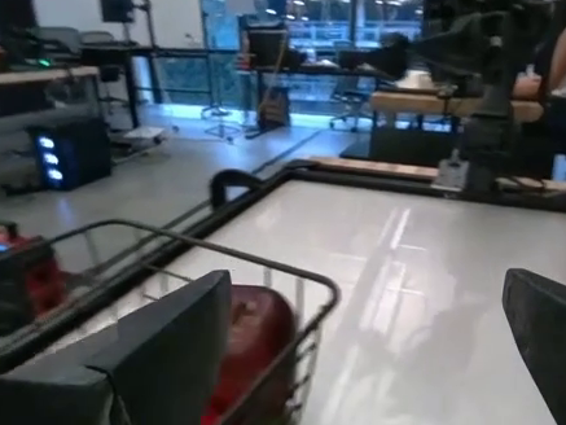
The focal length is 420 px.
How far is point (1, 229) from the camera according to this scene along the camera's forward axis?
175.1cm

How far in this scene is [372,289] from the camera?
46.8cm

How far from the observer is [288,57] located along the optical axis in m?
4.233

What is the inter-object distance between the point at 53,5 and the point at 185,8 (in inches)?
48.32

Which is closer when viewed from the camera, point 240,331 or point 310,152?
point 240,331

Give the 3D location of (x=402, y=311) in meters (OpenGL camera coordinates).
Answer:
(0.125, -0.104, -0.427)

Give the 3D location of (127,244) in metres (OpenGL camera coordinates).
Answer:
(-0.849, -0.177, -2.419)

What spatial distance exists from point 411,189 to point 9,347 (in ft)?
1.981

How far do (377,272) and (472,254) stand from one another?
0.137m

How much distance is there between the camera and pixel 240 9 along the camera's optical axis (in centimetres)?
435.2

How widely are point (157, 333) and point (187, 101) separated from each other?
5.455 m

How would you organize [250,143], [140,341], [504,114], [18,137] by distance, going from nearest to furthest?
[140,341] → [504,114] → [18,137] → [250,143]

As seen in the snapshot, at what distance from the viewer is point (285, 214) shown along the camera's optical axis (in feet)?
2.222

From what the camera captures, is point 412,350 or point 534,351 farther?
point 412,350

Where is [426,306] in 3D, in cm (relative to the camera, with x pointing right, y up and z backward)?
(15.4, -10.0, -43.3)

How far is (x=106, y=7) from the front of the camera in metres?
3.963

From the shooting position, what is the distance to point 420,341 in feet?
1.256

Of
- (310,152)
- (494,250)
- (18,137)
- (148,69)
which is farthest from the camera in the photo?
(148,69)

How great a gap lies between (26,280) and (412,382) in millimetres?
1638

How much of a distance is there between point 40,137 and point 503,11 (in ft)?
11.234

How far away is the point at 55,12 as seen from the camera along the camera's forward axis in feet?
13.223

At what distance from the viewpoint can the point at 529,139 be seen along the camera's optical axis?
1869 mm

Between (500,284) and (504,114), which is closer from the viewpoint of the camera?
(500,284)
